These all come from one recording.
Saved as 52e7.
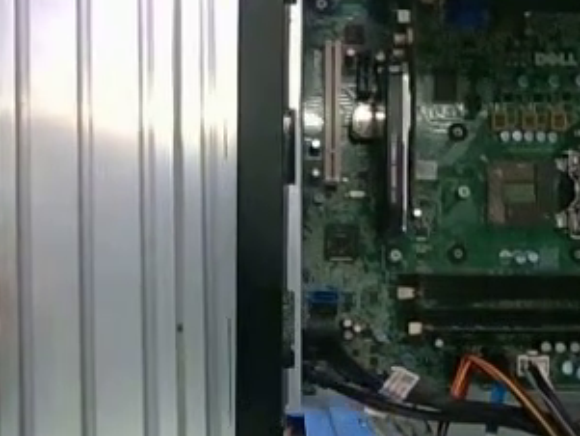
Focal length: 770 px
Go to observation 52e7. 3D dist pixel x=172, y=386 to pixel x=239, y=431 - 183 mm
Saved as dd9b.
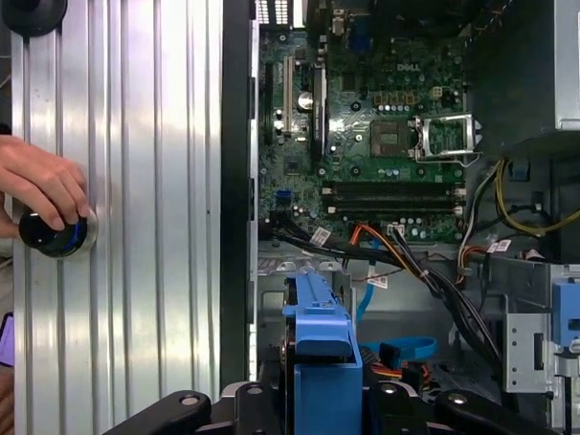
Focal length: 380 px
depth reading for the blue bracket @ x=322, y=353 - 118 mm
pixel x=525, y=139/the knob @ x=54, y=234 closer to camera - pixel x=525, y=139
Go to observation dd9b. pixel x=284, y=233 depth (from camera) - 383 mm
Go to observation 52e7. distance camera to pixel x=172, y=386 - 476 mm
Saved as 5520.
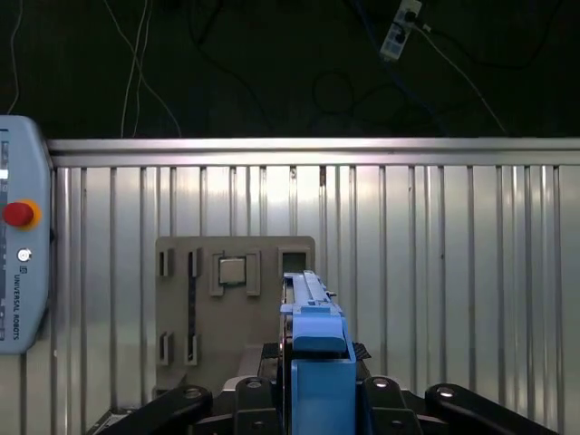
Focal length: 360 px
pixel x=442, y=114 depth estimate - 1341 mm
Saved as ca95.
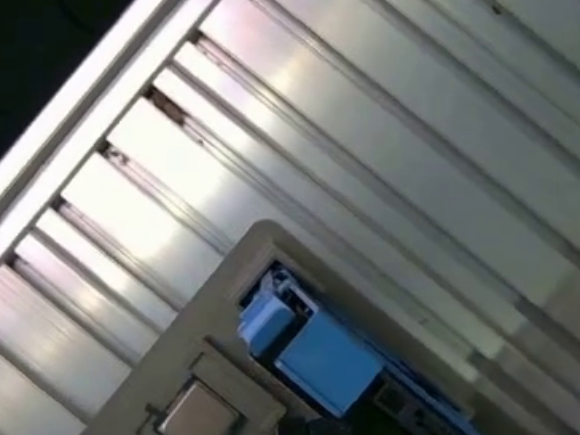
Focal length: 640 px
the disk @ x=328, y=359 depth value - 191 mm
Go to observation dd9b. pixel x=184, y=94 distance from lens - 456 mm
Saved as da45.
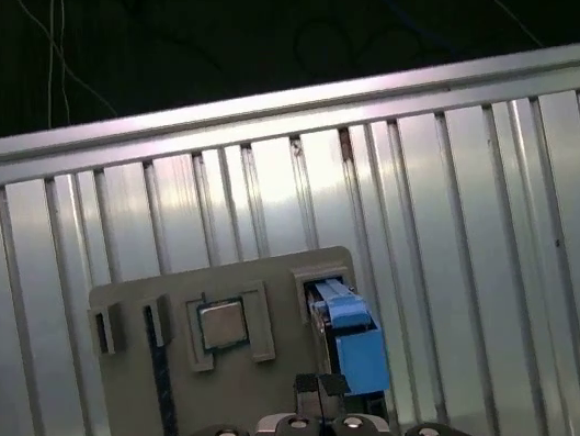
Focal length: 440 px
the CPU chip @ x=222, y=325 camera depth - 327 mm
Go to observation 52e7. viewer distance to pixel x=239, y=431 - 302 mm
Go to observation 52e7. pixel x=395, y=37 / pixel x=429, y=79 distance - 63 mm
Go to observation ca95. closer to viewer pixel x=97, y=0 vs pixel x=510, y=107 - pixel x=510, y=107
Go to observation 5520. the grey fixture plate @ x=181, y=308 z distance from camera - 466 mm
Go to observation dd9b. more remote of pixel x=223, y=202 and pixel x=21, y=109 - pixel x=21, y=109
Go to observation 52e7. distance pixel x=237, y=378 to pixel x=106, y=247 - 212 mm
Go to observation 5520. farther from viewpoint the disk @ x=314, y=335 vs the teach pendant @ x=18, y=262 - the teach pendant
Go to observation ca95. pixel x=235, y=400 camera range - 332 mm
